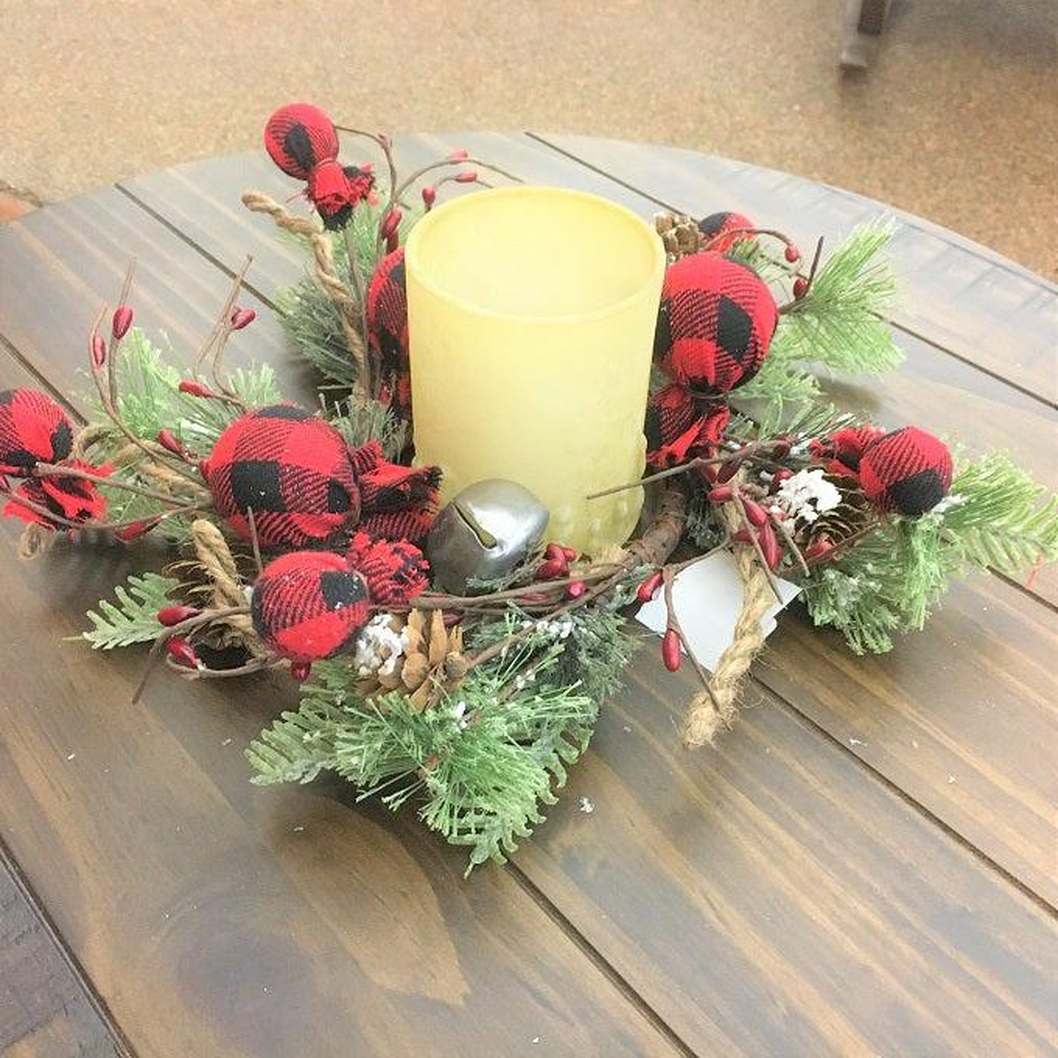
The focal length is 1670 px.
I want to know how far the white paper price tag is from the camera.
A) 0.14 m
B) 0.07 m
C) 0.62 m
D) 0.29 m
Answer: C
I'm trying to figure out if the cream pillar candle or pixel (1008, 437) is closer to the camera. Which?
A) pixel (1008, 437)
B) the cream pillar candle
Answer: B
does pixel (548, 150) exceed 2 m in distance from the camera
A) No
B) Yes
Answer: A
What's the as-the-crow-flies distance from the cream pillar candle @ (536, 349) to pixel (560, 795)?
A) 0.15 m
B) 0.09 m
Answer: A
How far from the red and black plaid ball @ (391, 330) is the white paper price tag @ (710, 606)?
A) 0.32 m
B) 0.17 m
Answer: B
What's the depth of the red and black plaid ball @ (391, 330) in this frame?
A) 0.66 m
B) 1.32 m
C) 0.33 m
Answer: A
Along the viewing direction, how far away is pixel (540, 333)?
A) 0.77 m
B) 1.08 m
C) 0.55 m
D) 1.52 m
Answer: C
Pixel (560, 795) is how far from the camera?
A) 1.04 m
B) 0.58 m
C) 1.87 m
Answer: B
